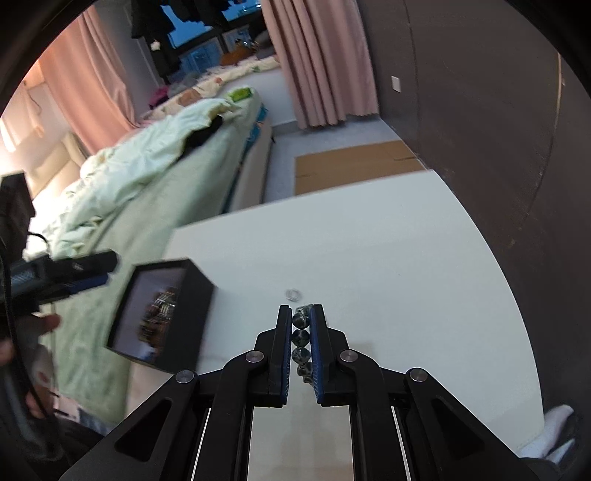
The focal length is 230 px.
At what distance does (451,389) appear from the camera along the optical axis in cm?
12.7

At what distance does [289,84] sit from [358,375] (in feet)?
5.394

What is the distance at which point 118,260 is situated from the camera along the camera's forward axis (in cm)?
14.1

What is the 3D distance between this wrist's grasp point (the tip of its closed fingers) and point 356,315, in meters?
0.087

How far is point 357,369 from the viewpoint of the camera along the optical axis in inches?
2.82

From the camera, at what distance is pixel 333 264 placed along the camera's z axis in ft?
0.781

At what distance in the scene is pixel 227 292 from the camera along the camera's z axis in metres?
0.253

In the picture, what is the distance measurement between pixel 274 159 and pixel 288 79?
58.2cm

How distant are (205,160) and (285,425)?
656mm

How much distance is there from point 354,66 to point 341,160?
0.737 meters

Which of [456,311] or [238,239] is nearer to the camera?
[456,311]

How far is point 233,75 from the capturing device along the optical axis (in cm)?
121.2

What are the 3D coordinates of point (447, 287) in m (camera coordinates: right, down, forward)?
(0.142, 0.031, 0.182)

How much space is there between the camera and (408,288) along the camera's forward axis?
0.196 meters

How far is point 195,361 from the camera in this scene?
202 mm

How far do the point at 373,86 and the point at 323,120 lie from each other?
45.8 centimetres

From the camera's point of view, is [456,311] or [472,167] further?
[472,167]

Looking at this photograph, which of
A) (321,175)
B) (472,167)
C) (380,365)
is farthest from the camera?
(321,175)

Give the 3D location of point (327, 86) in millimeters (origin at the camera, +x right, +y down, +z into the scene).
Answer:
(194, -1113, 1203)

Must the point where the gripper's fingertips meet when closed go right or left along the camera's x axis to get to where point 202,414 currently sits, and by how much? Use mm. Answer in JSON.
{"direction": "left", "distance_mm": 34}

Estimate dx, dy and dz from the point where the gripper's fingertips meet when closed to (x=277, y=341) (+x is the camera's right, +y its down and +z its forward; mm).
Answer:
(-10, -1, -39)

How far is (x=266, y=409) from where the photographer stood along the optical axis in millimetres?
162

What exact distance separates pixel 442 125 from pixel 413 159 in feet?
1.191

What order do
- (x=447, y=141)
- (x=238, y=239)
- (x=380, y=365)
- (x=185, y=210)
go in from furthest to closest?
(x=447, y=141) → (x=185, y=210) → (x=238, y=239) → (x=380, y=365)

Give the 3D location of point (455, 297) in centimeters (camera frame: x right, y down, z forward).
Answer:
(14.6, 4.0, 17.3)

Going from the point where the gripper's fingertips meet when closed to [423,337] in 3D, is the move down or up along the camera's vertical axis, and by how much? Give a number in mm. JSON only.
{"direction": "down", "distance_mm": 34}
